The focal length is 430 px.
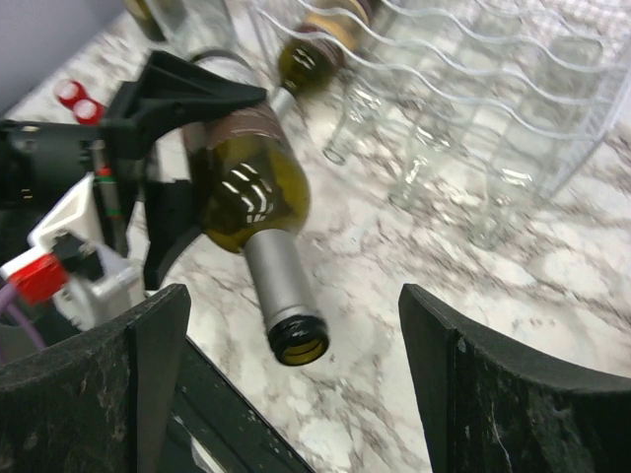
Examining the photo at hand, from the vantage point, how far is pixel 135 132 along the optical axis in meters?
0.211

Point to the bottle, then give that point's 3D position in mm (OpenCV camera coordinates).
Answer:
(250, 186), at (-37, -29, 247)

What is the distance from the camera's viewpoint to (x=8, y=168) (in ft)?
0.799

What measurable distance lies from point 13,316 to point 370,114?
50.1cm

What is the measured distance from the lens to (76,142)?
250 millimetres

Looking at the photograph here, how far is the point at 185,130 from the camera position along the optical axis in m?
0.288

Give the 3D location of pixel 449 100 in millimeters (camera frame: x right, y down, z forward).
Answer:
(166, -170, 534)

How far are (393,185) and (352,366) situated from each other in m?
0.214

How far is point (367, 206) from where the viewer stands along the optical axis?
0.507 m

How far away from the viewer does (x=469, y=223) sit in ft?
1.596

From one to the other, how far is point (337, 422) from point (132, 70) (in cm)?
55.2

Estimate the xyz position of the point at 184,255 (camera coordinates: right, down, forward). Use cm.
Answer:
(-15.8, 2.3, 51.4)

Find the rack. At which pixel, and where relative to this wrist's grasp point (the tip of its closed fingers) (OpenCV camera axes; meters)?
[482, 90], offset (0.217, -0.204, 0.390)

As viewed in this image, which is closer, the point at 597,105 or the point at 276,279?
the point at 276,279

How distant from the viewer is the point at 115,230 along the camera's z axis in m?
0.248

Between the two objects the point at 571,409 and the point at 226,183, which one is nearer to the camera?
the point at 571,409

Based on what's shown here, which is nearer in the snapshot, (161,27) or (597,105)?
(597,105)

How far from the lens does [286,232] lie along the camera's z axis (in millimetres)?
247

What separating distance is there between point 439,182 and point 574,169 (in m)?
0.147
